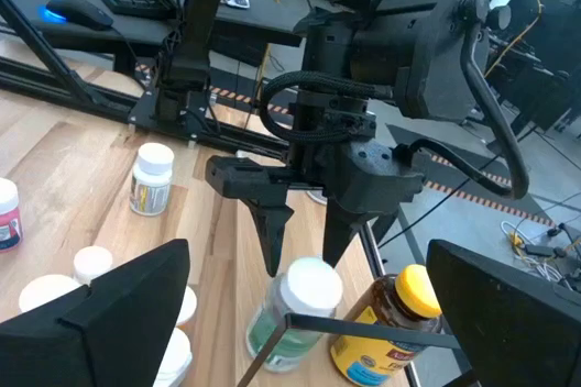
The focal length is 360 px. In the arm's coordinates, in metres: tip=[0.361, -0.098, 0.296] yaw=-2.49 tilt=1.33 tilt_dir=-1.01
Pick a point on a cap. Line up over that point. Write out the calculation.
Cap: pixel (412, 286)
Spot straight below the gripper: below the picture
Gap right in the picture ~ 0.157 m
Gap up in the picture ~ 0.128 m
Picture right, in the arm's axes = (cos(yaw), sin(yaw)) = (cos(-2.49), sin(-2.49)) = (-0.795, -0.606)
Picture up, in the arm's axes = (-sin(yaw), cos(yaw)) = (0.606, -0.795)
Move = gap right * picture right + gap up * picture up = 0.157 * (-0.795, -0.606) + 0.128 * (0.606, -0.795) = (-0.047, -0.197) m
New position = tip + move = (0.361, -0.098) + (-0.047, -0.197) = (0.314, -0.295) m
Distance to move = sqrt((-0.047)**2 + (-0.197)**2) = 0.203 m
Lined up to begin with (within 0.02 m)? 0.203 >= 0.02, so no
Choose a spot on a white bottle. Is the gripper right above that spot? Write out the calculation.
White bottle: pixel (151, 184)
Spot straight below the gripper: below the picture
Gap right in the picture ~ -0.103 m
Gap up in the picture ~ 0.310 m
Picture right, in the arm's axes = (cos(yaw), sin(yaw)) = (cos(-2.49), sin(-2.49)) = (-0.795, -0.606)
Picture up, in the arm's axes = (-sin(yaw), cos(yaw)) = (0.606, -0.795)
Move = gap right * picture right + gap up * picture up = -0.103 * (-0.795, -0.606) + 0.310 * (0.606, -0.795) = (0.270, -0.184) m
New position = tip + move = (0.361, -0.098) + (0.270, -0.184) = (0.631, -0.282) m
Distance to move = sqrt(0.270**2 + (-0.184)**2) = 0.327 m
Lined up (within 0.02 m)? 0.327 >= 0.02, so no
